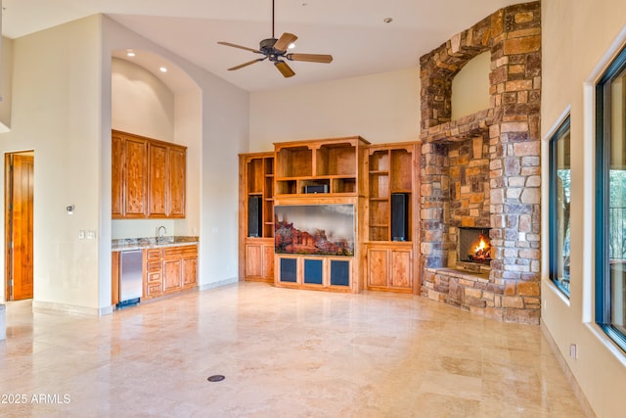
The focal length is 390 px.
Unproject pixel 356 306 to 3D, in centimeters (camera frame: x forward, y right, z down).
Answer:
(619, 68, 153)

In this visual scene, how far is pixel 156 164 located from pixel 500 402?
6171 millimetres

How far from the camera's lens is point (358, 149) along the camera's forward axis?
7332mm

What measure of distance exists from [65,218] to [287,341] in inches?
153

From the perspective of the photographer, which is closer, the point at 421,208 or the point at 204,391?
the point at 204,391

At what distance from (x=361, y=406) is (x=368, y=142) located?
5.66 m

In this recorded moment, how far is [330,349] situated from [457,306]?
2.79 m

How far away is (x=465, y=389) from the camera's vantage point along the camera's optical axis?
10.6ft

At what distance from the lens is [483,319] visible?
5.39 m

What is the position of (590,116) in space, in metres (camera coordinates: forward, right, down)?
(2.94, 2.07, -0.69)

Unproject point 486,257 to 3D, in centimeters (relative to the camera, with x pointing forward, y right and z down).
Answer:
(643, 283, 80)

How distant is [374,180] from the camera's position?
786 cm

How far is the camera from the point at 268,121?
893cm

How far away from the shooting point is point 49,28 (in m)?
6.06

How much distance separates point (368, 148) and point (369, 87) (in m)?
1.35

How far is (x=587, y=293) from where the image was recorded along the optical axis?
2.95m

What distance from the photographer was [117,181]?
20.2 feet

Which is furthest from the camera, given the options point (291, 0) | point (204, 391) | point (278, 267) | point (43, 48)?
point (278, 267)

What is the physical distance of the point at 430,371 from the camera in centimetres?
360

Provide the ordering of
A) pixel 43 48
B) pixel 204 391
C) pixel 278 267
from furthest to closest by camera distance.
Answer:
pixel 278 267
pixel 43 48
pixel 204 391

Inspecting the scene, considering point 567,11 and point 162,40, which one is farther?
point 162,40

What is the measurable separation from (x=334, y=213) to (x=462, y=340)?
137 inches

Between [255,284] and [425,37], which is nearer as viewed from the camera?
[425,37]
